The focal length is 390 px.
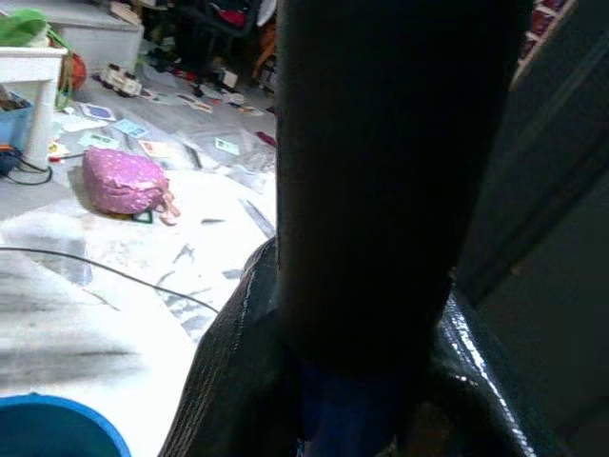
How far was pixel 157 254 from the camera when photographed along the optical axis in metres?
1.204

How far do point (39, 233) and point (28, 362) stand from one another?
0.398 meters

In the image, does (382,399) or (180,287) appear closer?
(382,399)

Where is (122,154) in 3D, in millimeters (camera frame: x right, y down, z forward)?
(-622, -237, 1319)

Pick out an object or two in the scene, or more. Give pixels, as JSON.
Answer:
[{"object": "thick dark pole", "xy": [380, 171]}]

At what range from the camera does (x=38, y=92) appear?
3.681 ft

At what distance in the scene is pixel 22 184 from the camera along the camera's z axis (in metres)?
1.177

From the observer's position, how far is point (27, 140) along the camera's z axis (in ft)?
3.903

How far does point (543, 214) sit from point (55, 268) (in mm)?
1082

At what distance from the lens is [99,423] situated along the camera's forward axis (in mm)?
535

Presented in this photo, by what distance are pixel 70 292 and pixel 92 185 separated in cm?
39.2

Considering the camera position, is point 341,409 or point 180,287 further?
point 180,287

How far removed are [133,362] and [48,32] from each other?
0.961 meters

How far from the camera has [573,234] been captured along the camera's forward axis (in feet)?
1.181

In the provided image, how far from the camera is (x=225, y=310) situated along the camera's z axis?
0.066m

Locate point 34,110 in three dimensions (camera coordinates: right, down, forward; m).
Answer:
(-0.804, -0.338, 1.152)

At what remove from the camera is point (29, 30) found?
1.020 meters

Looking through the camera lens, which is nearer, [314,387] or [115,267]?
[314,387]
